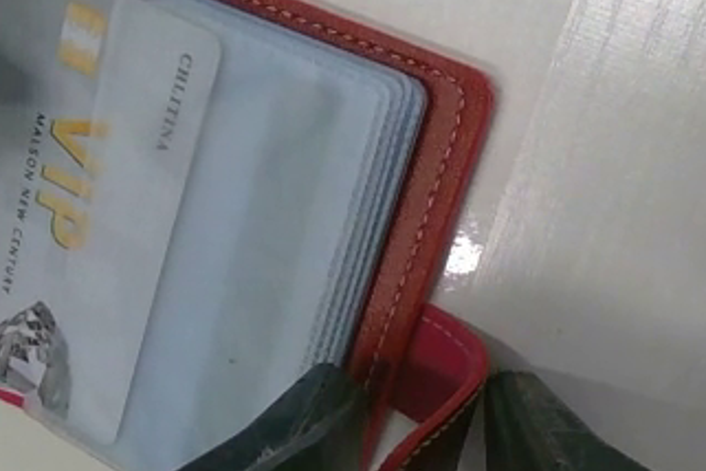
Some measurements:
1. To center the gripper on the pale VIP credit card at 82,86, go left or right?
left
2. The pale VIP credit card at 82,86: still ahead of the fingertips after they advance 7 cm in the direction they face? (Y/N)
N
